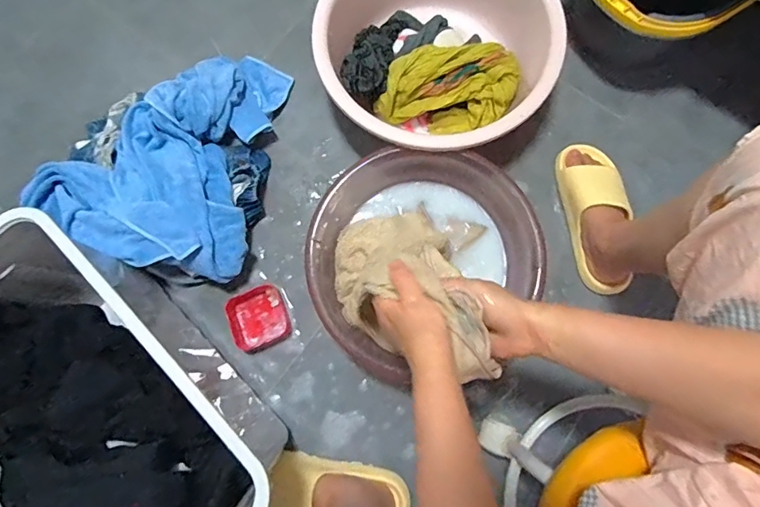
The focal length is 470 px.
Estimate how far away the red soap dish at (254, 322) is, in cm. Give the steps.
Edges: (230, 331), (288, 307)
Physical size ≈ 10.5 cm
Size in pixels = sqrt((288 - 230)^2 + (331 - 307)^2) = 63 px
Depth = focal length * physical size / size in pixels = 470 * 10.5 / 63 = 78.3 cm
